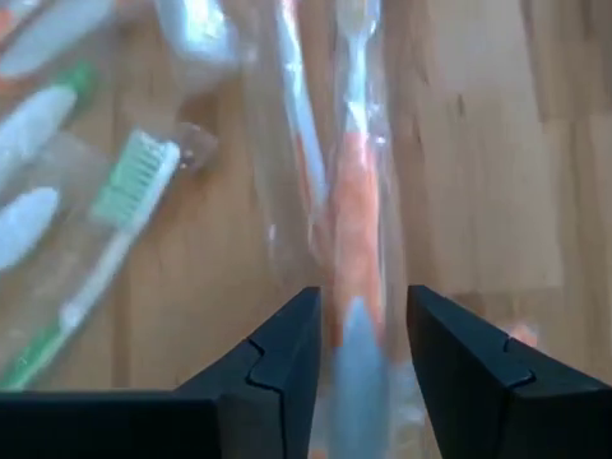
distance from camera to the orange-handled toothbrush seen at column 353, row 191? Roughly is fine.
Depth: 0.12 m.

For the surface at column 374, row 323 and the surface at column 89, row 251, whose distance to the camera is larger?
The surface at column 89, row 251 is further.

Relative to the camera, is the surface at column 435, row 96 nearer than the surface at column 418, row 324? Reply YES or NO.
NO

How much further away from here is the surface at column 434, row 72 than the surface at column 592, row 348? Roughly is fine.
Around 0.02 m deeper.

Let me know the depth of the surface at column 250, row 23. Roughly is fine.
Roughly 0.14 m from the viewpoint.

